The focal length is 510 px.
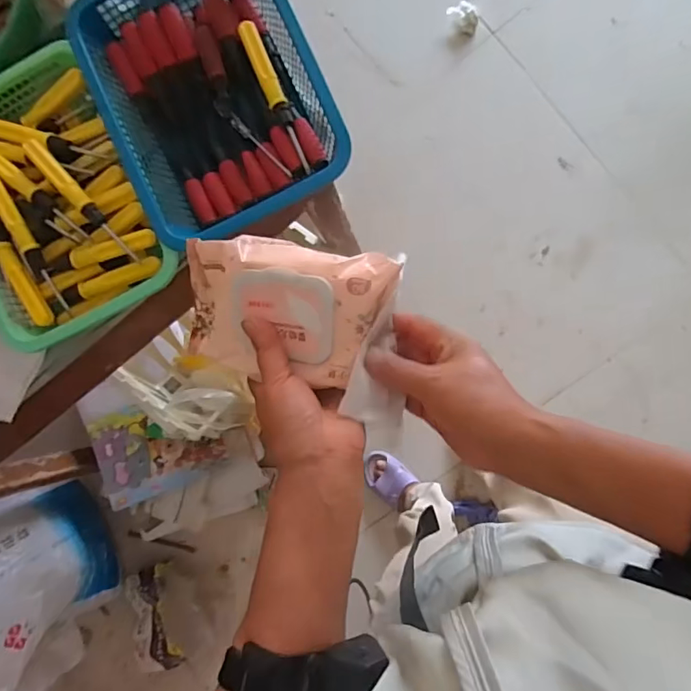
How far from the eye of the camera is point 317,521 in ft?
1.030

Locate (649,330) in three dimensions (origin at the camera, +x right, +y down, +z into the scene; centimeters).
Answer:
(74.1, -3.5, 122.6)

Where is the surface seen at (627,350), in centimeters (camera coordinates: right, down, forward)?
(69.8, 1.4, 124.3)

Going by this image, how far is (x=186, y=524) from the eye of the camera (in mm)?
1190

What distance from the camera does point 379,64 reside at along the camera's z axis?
4.601ft

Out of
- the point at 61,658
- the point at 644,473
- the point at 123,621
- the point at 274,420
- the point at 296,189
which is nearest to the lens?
the point at 644,473

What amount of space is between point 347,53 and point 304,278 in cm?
129.1

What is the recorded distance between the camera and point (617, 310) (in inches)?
49.08

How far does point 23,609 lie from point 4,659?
0.086 metres

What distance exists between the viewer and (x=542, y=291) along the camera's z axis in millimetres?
1287

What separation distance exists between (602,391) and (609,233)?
389 millimetres

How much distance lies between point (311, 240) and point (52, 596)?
93.7cm

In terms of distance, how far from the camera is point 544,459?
0.970ft

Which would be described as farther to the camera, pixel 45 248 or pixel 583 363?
pixel 583 363

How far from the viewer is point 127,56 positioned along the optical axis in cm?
57.3

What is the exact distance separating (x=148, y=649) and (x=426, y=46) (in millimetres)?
1741

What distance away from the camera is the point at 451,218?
4.389 feet

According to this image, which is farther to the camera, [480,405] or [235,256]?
[235,256]

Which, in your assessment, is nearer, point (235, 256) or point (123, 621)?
point (235, 256)

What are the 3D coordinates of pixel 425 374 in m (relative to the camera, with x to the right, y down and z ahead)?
(0.053, 0.020, 0.334)

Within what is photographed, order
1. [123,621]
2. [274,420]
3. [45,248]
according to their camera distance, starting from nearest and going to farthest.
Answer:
[274,420]
[45,248]
[123,621]

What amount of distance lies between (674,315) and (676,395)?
0.645 ft

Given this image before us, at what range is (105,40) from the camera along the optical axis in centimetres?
56.4
